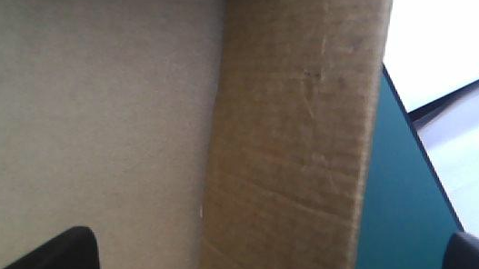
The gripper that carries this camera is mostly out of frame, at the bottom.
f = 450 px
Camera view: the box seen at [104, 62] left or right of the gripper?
Left.
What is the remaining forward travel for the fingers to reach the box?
Around 0.127 m.
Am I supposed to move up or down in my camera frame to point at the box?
Up.
